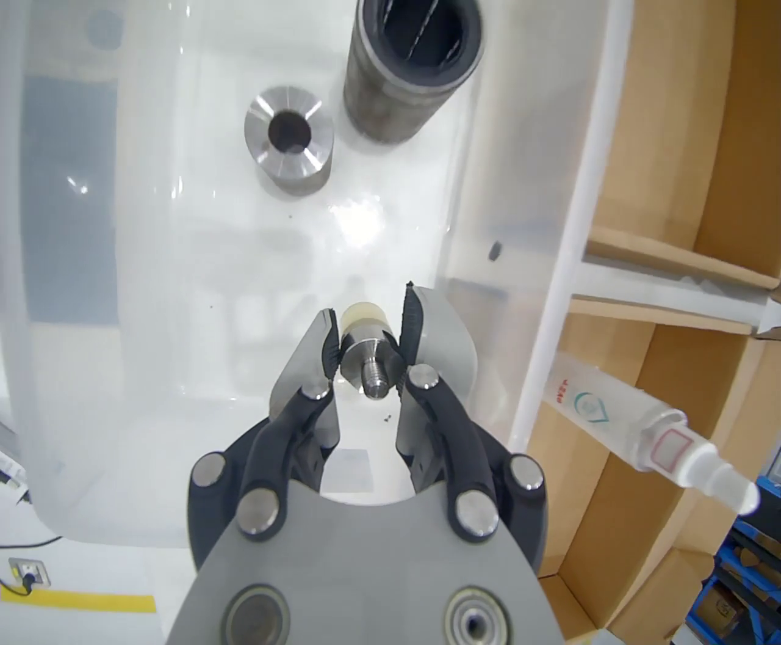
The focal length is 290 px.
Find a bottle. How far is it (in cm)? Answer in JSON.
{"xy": [641, 428], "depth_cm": 14.5}
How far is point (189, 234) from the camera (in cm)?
17.1
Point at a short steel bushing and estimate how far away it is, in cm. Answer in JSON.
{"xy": [290, 146], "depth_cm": 12.9}
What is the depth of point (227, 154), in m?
0.165
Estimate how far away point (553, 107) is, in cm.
11.6
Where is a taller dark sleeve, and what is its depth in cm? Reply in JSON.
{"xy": [408, 68], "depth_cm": 10.8}
